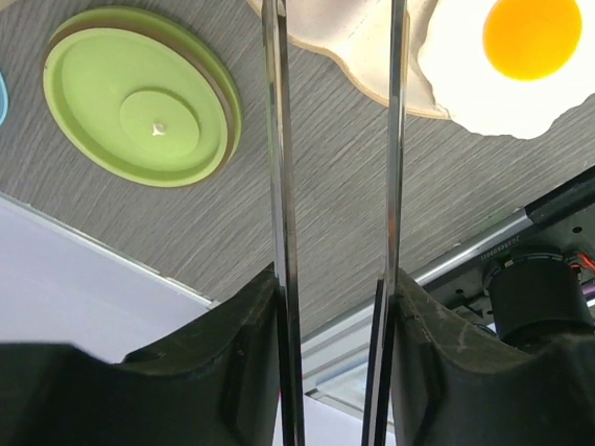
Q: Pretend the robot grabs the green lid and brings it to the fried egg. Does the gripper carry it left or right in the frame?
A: Right
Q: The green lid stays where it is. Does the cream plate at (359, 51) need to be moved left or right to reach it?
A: Left
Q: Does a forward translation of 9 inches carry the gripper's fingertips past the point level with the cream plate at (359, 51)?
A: Yes
